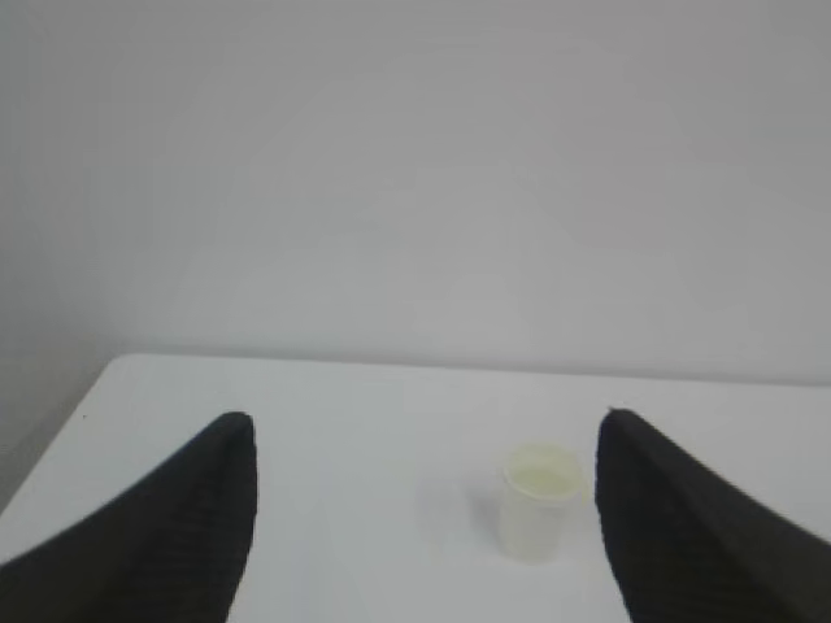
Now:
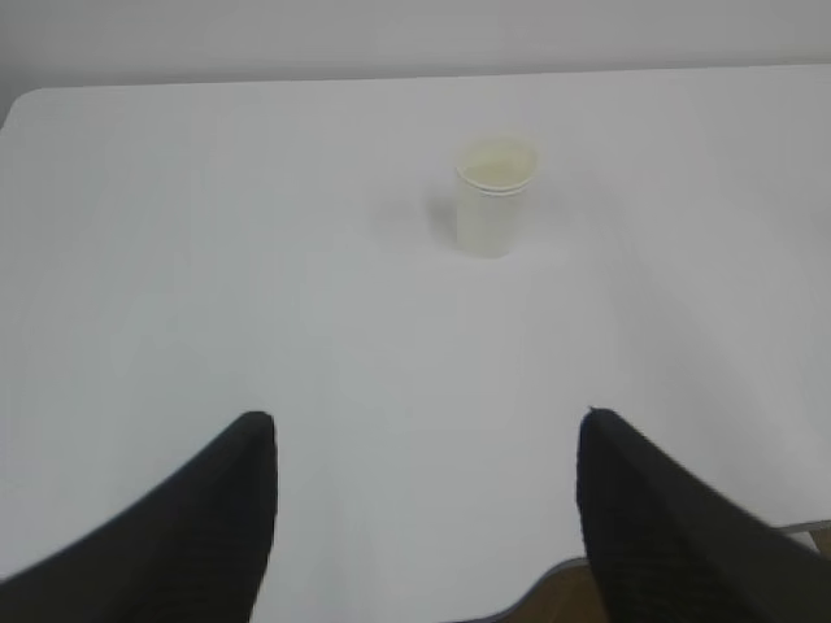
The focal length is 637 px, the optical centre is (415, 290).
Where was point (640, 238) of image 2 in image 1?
hidden
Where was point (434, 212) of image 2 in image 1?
[477, 506]
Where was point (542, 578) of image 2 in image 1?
out of view
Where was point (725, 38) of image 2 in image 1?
[757, 361]
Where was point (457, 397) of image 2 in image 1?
out of view
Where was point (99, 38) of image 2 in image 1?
[198, 312]
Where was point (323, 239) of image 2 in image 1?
[367, 523]
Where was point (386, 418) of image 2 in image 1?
out of view
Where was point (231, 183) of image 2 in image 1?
[288, 455]
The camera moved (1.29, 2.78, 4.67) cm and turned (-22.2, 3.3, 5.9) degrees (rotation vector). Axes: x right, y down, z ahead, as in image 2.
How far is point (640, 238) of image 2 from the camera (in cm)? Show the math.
In image 1: hidden, so can't triangulate
Depth by eye: about 57.5 cm
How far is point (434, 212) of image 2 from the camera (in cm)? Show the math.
In image 1: (477, 506)
Lens distortion: small
With the camera's turn undone = (477, 506) rotated by (22.2, -3.3, -5.9) degrees = (446, 246)
Shift in y = 246 - 212 = 34 px
Pixels from centre = 246 - 290 = -44 px
Depth = (focal length * move down - pixels from centre * move ahead) / shift = (637 * 2.78 - (-44) * 4.67) / 34 = (1770.86 - (-205.48)) / 34 = 1976.34 / 34 = 58.1 cm
